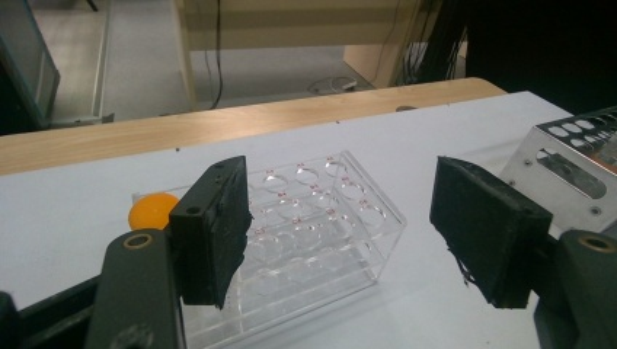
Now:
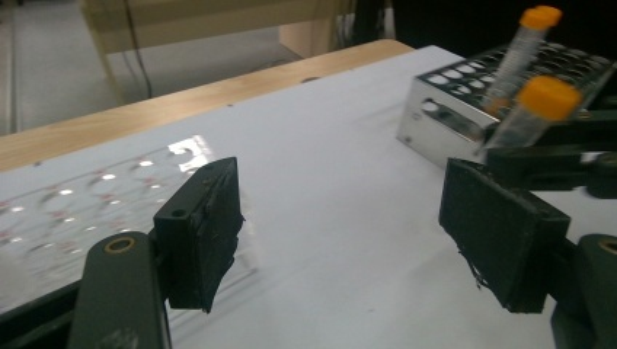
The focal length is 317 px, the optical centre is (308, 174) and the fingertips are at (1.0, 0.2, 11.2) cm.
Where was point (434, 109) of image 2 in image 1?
[542, 157]
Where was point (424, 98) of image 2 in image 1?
[540, 146]
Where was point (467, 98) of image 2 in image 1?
[590, 153]
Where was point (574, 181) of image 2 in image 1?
out of view
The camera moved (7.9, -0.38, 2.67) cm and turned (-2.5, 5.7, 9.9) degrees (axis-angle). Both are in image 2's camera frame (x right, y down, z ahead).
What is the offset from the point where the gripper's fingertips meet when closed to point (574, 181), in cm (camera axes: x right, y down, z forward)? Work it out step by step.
In image 1: out of view, so can't triangulate
Estimated depth ≈ 14.5 cm
Right of the camera = (x - centre x) × depth / focal length = (574 - 308) × 14.5 / 317 = 12.2 cm
Down from the camera = (y - centre y) × depth / focal length = (181 - 174) × 14.5 / 317 = 0.3 cm
Offset = (right, down, depth) - fingertips = (12.2, 0.3, 14.5) - (1.0, 0.2, 11.2) = (11.2, 0.1, 3.3) cm
Would closing now pinch that exact spot? no
